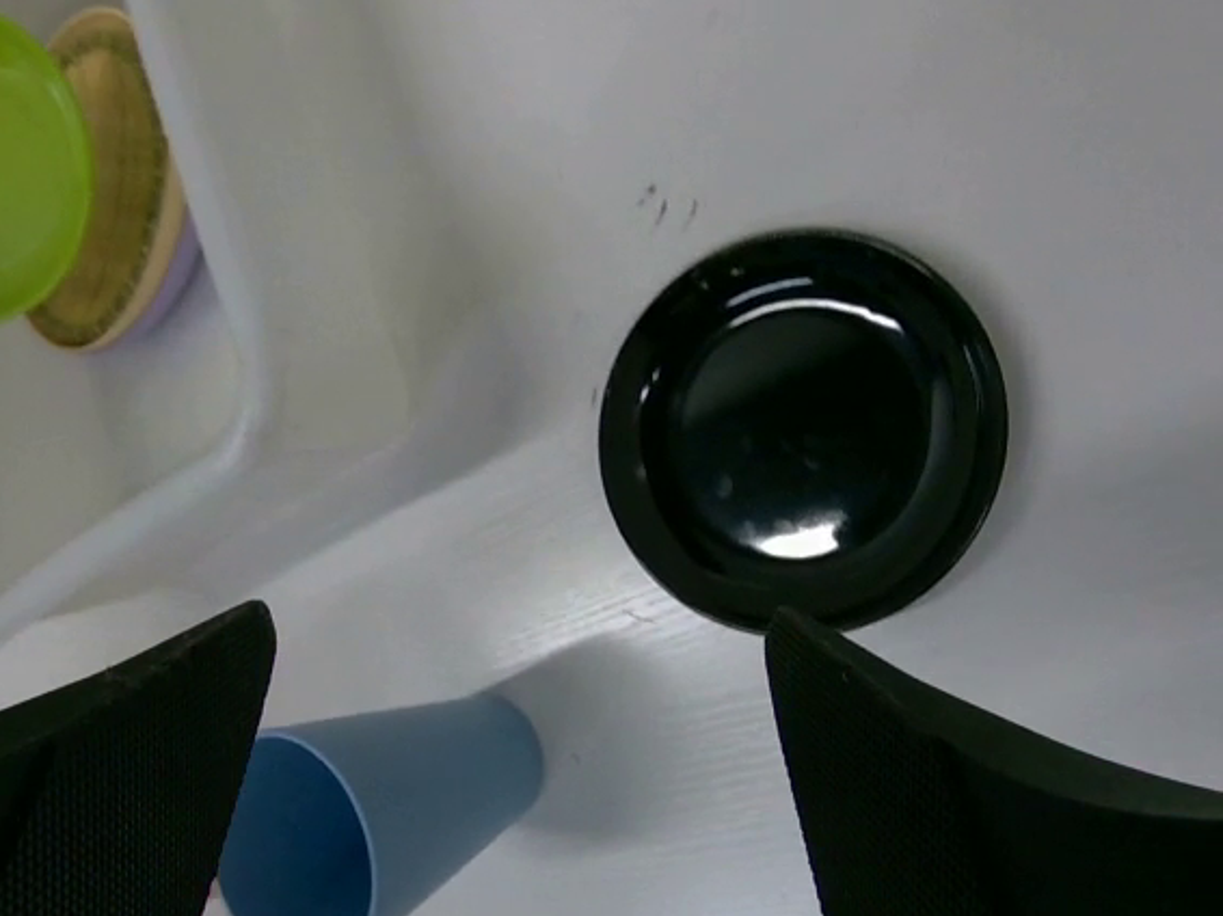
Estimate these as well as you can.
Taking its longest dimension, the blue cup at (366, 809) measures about 13.5 cm.
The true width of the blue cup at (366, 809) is 7.9 cm.
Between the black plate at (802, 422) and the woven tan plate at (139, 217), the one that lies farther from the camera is the woven tan plate.
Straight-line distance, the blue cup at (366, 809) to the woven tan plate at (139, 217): 36.5 cm.
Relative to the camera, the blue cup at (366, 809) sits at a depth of 27.8 cm.
